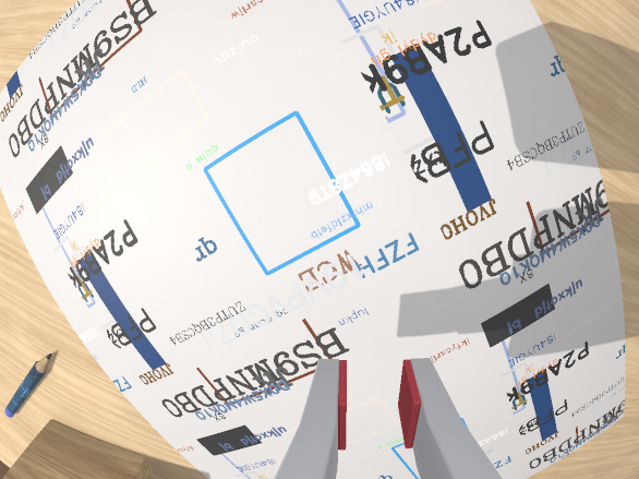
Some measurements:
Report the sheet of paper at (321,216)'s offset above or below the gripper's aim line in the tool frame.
3 cm up
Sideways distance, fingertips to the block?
14 cm to the left
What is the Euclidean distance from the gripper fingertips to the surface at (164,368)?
9 cm
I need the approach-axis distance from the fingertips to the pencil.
2 cm
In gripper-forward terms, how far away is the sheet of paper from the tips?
3 cm
